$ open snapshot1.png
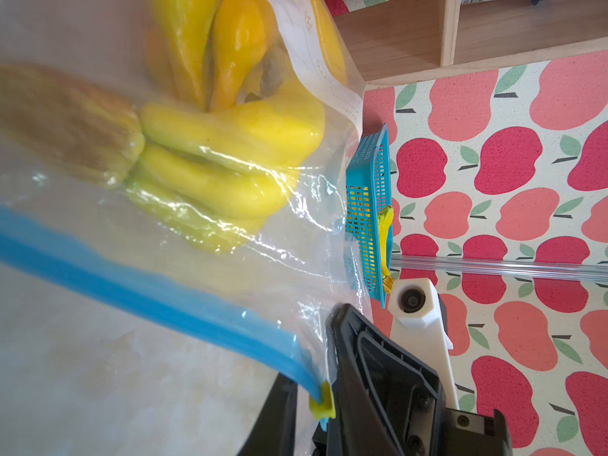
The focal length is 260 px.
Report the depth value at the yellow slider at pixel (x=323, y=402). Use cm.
8.2 centimetres
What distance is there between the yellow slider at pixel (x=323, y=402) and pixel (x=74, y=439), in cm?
15.6 centimetres
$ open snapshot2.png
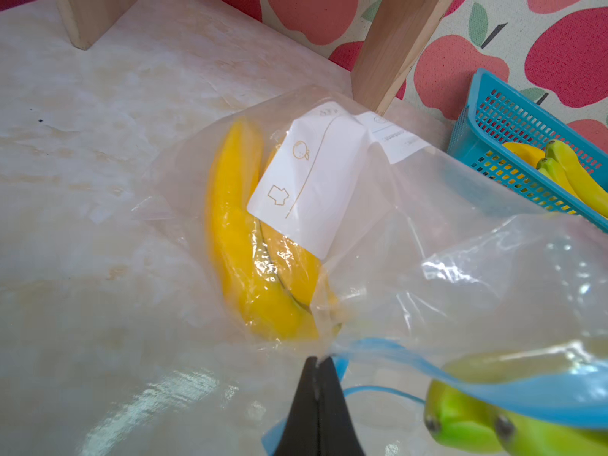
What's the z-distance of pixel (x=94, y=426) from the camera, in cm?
17.1 centimetres
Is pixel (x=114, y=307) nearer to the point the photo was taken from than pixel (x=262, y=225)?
nope
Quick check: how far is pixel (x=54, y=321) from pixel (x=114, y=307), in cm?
3.4 centimetres
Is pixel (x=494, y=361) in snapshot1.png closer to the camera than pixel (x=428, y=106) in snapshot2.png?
nope
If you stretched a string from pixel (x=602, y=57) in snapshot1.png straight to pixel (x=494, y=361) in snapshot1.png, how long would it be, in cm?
68.7 centimetres
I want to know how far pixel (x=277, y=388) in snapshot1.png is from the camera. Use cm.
7.8 centimetres
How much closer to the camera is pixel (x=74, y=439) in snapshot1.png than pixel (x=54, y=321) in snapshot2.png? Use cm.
4.3 centimetres
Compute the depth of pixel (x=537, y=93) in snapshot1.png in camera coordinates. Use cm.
49.5 centimetres
